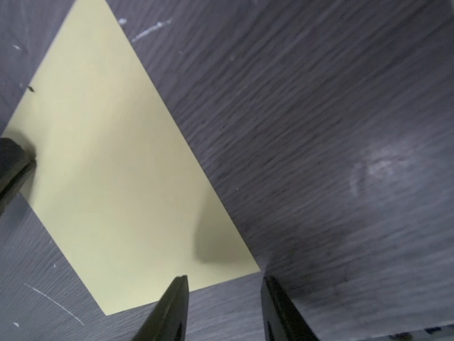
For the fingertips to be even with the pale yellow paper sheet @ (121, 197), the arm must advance 1.2 in.
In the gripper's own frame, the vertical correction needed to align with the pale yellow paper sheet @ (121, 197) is 1.1 in up.
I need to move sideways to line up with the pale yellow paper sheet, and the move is 2.5 in left.
